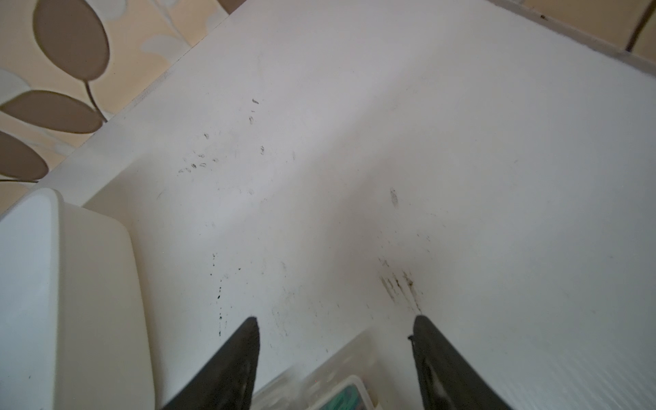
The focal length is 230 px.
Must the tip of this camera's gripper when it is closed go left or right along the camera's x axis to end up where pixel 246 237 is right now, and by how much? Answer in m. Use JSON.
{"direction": "left", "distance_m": 0.079}

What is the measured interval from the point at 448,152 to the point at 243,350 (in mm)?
172

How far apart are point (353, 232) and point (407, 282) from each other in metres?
0.050

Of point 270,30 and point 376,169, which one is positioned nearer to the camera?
point 376,169

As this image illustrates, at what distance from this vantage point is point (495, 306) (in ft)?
0.434

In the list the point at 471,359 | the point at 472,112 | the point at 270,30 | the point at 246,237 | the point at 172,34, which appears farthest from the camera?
the point at 172,34

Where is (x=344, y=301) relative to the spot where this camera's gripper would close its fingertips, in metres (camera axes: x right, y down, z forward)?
(0.008, 0.015, 0.065)

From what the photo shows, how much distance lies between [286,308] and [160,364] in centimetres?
12.1

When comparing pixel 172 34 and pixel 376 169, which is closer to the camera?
pixel 376 169

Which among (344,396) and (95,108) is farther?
(95,108)

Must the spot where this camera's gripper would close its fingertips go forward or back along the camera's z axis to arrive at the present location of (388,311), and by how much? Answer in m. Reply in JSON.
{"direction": "forward", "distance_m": 0.054}

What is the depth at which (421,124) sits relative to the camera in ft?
0.619

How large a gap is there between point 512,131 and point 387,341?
160 millimetres

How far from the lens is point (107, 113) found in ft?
1.282

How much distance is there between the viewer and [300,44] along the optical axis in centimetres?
28.2

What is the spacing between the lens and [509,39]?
0.189m

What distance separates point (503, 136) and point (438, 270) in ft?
0.332

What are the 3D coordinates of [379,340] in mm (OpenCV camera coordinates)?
(30, 82, 146)

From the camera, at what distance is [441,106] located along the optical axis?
0.188 m

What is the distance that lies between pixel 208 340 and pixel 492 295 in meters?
0.206

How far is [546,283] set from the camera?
0.128 meters

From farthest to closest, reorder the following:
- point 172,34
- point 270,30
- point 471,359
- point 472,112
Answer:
1. point 172,34
2. point 270,30
3. point 472,112
4. point 471,359

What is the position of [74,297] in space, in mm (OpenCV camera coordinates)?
(-186, 64, 164)

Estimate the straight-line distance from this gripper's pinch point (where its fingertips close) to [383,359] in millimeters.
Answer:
68

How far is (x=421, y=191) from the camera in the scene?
0.170 meters

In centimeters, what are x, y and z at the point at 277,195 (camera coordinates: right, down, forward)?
(-5.1, -0.5, 21.2)

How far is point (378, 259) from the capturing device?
16.3 centimetres
